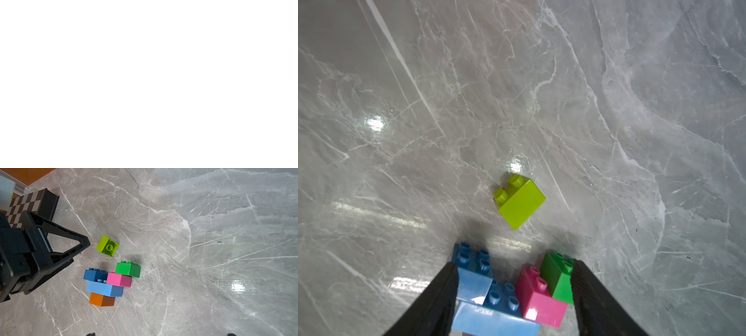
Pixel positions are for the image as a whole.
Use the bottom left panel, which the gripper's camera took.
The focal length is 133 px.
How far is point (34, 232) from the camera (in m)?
0.142
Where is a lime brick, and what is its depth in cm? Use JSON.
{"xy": [108, 246], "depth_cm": 27.4}
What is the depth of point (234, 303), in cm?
18.3
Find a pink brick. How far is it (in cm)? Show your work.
Position in the image: (119, 281)
Endpoints: (107, 276), (131, 281)
Apparent size = √((131 − 107)² + (281 − 276)²) = 25 px
True size ≈ 4.3 cm
Distance from the camera = focal length × true size ÷ apparent size = 133 × 4.3 ÷ 25 = 22.9 cm
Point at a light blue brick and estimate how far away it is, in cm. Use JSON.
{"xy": [104, 288], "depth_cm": 24.2}
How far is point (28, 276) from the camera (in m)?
0.144
